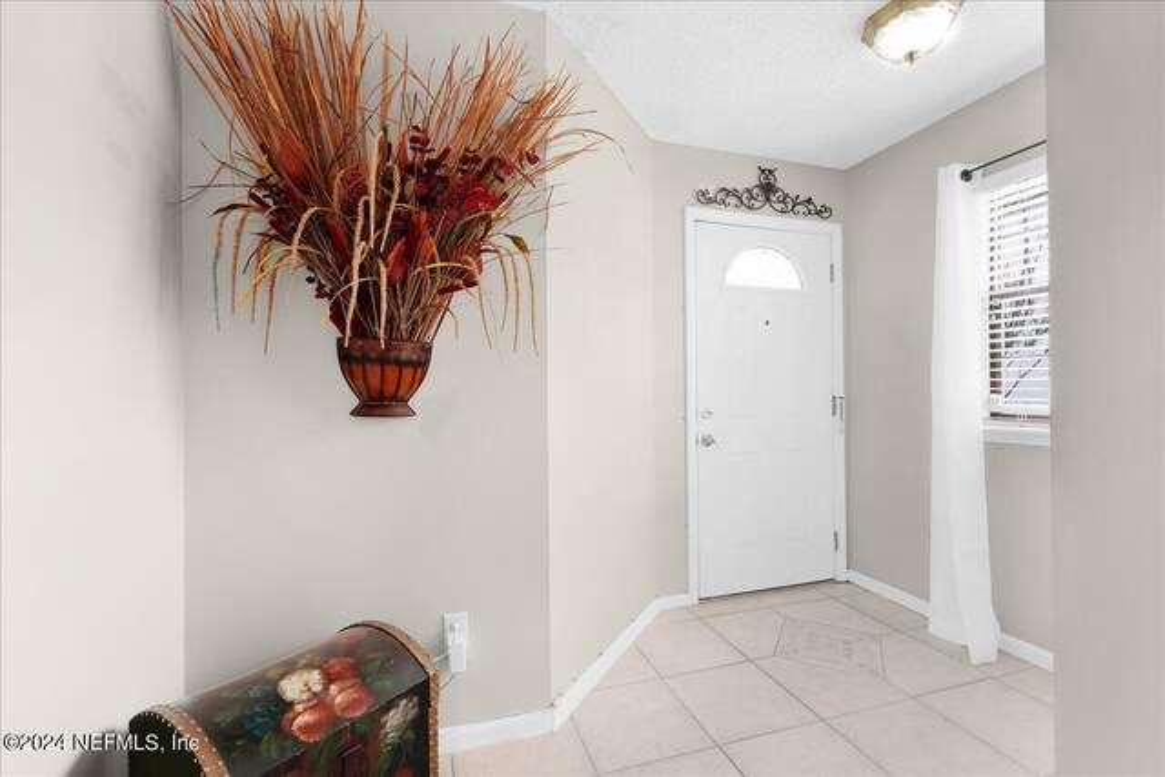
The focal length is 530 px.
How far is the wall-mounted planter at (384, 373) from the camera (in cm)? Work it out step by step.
Edge pixels: (337, 361), (431, 361)
Physical size ≈ 23.1 cm
Apparent size = 431 − 337 = 94 px
Depth = focal length × physical size ÷ apparent size = 530 × 23.1 ÷ 94 = 130.2 cm
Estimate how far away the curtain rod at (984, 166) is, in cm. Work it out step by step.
Edge pixels: (960, 179), (1044, 139)
Physical size ≈ 40.5 cm
Apparent size = √((1044 − 960)² + (179 − 139)²) = 93 px
Depth = focal length × physical size ÷ apparent size = 530 × 40.5 ÷ 93 = 230.8 cm
